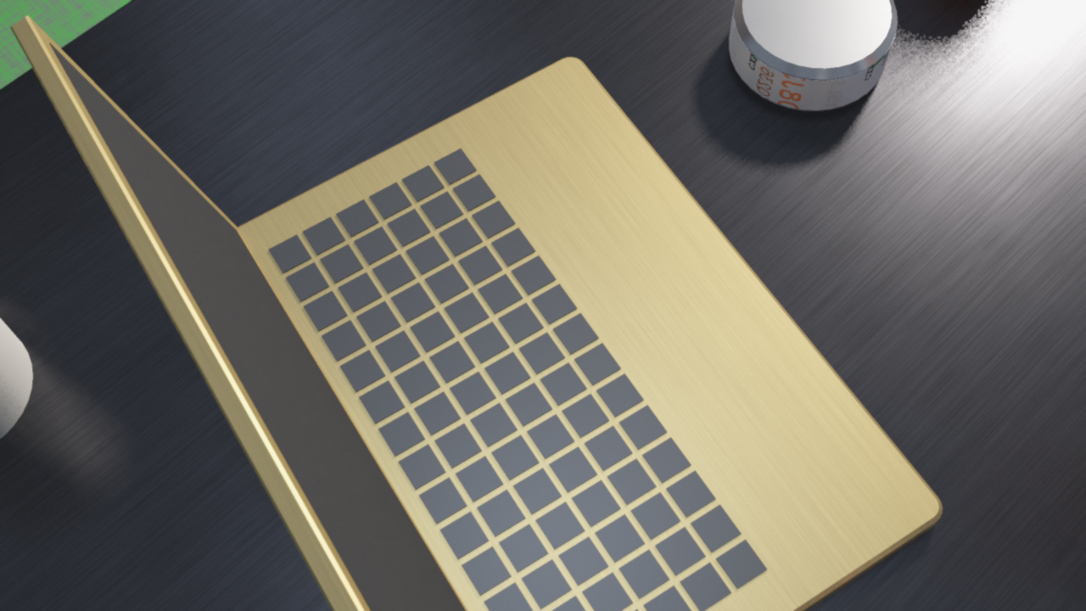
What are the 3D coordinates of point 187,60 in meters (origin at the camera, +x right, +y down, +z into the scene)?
(-0.197, -0.135, 0.714)

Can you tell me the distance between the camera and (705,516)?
57.0cm

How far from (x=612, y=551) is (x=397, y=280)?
170 mm

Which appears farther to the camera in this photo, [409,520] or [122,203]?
[409,520]

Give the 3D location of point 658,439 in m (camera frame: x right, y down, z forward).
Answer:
(0.053, 0.061, 0.588)

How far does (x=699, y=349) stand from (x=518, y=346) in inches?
3.36

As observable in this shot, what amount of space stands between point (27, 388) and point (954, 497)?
437 mm

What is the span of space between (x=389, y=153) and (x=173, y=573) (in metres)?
0.234

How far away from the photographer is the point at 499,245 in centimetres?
63.7

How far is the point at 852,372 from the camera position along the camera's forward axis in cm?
61.4

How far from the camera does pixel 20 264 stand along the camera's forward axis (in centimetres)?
65.6

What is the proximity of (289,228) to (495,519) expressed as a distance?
18.6 centimetres

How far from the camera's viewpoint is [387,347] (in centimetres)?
61.3

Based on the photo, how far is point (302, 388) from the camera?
517 millimetres

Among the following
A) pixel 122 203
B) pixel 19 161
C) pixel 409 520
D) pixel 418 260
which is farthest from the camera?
pixel 19 161

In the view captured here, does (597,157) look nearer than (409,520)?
No

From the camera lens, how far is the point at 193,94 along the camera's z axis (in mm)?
703

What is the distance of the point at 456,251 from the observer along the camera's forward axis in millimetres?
637

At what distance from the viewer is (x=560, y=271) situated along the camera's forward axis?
63.1 cm

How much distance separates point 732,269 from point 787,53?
0.121 metres

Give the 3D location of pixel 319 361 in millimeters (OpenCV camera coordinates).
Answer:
(-106, 27, 612)

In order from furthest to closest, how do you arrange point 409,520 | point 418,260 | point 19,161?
point 19,161 > point 418,260 > point 409,520

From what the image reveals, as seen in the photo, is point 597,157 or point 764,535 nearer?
point 764,535
